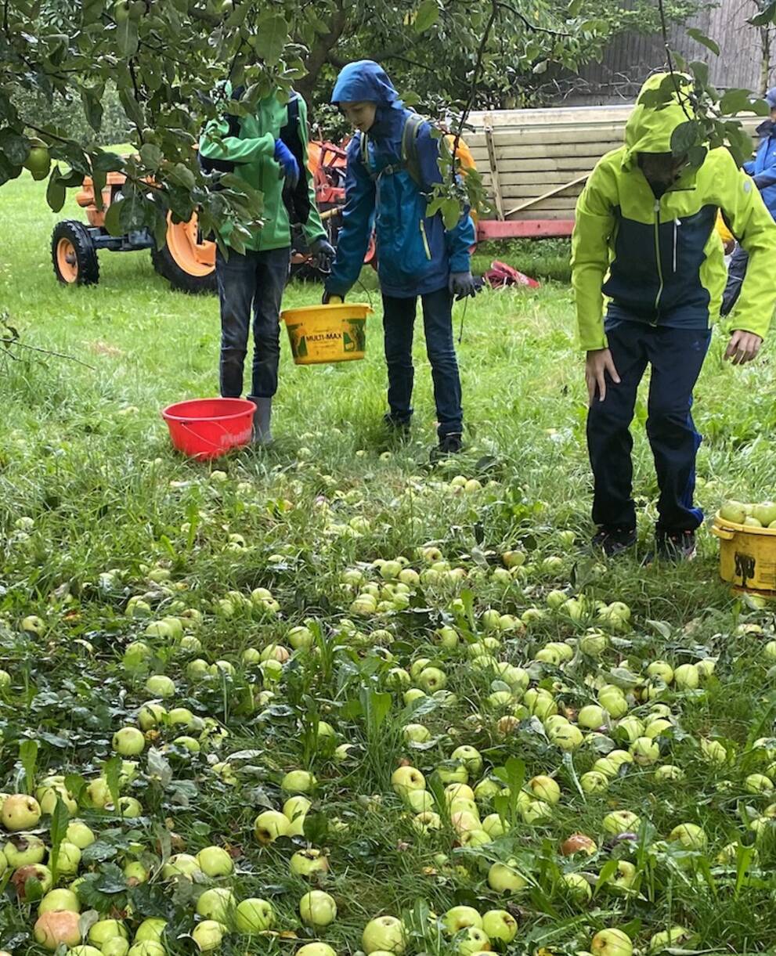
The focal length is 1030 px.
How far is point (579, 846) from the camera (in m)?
2.309
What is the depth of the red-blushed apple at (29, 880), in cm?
218.2
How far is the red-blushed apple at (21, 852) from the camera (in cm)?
225.2
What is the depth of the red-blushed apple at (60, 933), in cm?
203.9
